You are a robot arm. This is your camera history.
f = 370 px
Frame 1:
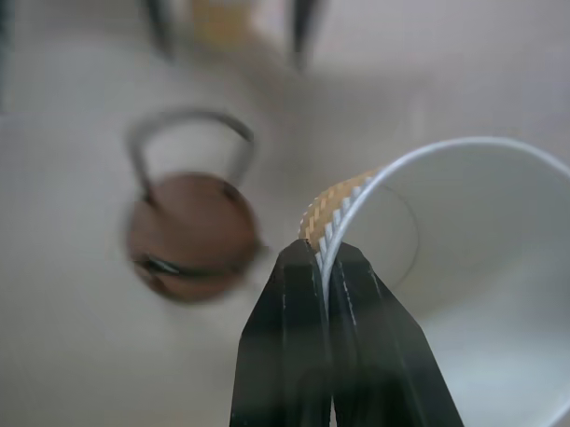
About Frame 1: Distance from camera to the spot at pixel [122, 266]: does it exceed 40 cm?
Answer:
no
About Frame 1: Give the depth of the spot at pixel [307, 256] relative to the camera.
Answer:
7.7 cm
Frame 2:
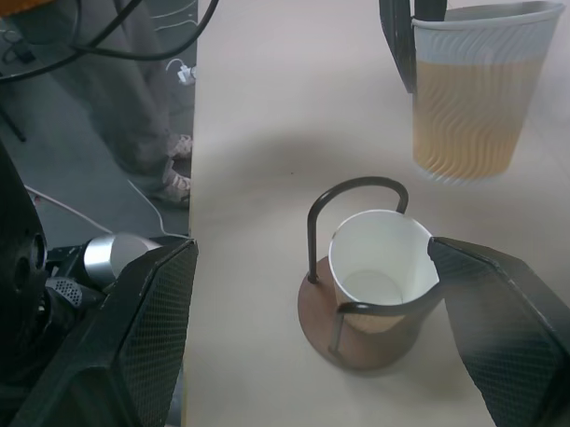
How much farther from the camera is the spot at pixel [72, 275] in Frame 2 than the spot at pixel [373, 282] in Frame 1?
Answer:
37.3 cm
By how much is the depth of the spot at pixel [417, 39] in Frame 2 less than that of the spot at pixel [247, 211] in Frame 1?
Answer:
12.4 cm
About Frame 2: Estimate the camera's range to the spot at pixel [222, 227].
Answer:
37.1 cm
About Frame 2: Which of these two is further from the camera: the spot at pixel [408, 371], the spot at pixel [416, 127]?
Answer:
the spot at pixel [408, 371]
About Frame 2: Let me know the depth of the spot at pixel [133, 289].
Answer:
6.8 cm
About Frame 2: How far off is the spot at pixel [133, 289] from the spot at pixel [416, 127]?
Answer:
20.7 cm
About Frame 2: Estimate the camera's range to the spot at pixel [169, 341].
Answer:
7.7 cm
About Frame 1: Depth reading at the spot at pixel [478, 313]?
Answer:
11.4 cm
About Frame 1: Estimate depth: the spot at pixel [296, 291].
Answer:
6.7 cm
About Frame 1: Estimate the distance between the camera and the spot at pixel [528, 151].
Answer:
7.1 cm
